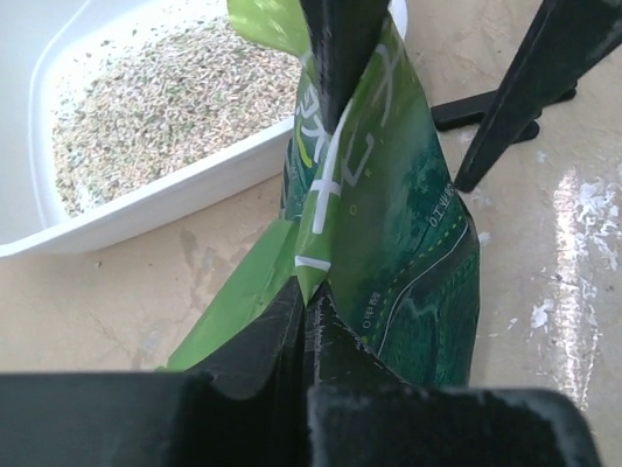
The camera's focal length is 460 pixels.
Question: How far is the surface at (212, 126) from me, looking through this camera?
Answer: 377 millimetres

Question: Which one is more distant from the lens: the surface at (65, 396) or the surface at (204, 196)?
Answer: the surface at (204, 196)

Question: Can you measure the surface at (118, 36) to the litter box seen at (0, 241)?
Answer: 234 millimetres

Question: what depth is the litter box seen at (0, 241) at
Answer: 339 millimetres

